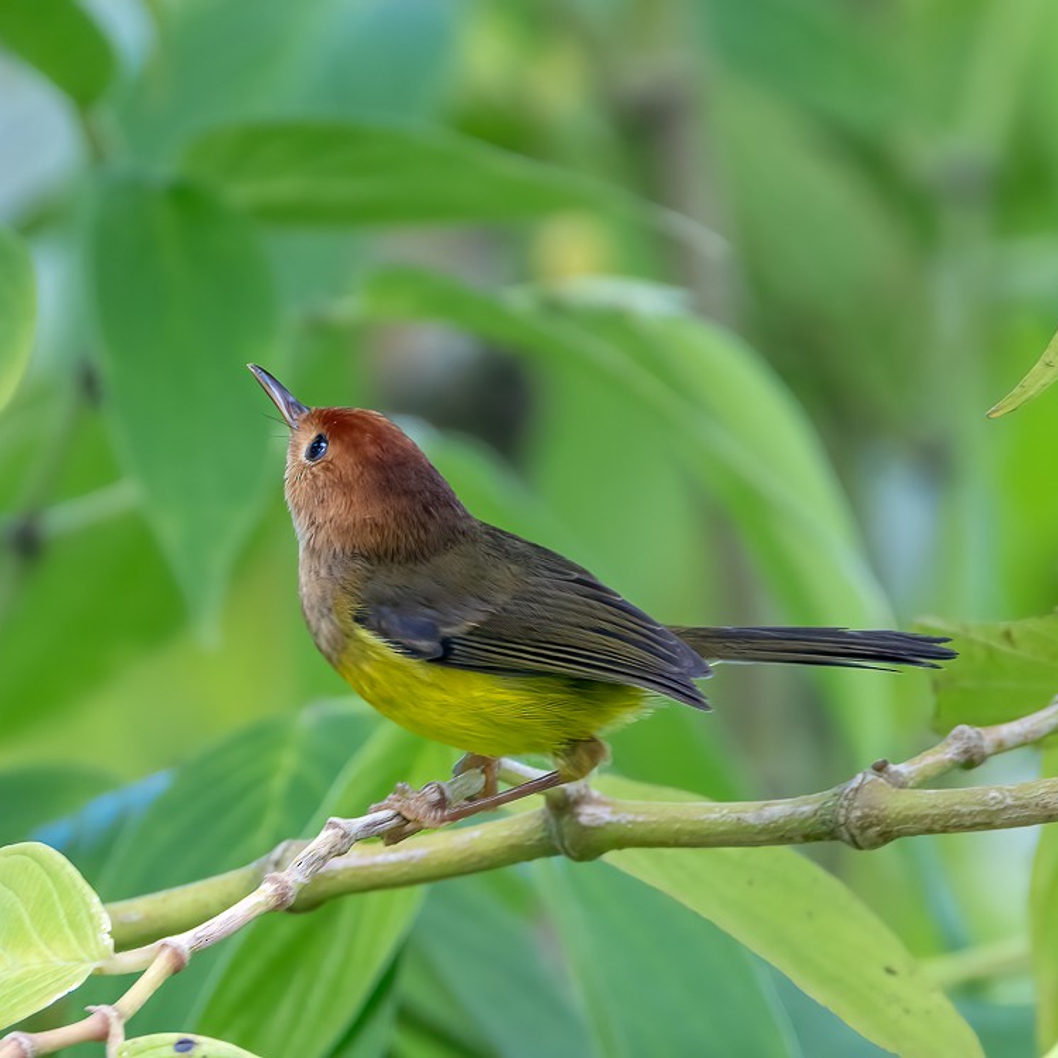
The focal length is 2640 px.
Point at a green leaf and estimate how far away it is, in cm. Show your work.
Pixel: (380, 175)
Endpoints: (184, 161), (624, 195)
Span in the image = √((624 - 184)² + (195 - 161)²) = 441 px
Actual span ≈ 7.4 cm
Depth = focal length · actual span / span in the image = 2640 · 7.4 / 441 = 44.3 cm
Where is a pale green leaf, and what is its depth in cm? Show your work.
Pixel: (698, 432)
Endpoints: (388, 270), (886, 600)
Span in the image = √((886 - 388)² + (600 - 270)²) = 597 px
Actual span ≈ 10.6 cm
Depth = focal length · actual span / span in the image = 2640 · 10.6 / 597 = 46.9 cm
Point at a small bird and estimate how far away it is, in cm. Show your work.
Pixel: (493, 618)
Endpoints: (295, 526), (935, 663)
Span in the image = √((935 - 295)² + (663 - 526)²) = 654 px
Actual span ≈ 9.8 cm
Depth = focal length · actual span / span in the image = 2640 · 9.8 / 654 = 39.6 cm
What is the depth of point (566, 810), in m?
0.334
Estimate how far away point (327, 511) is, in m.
0.432
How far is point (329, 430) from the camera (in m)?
0.435
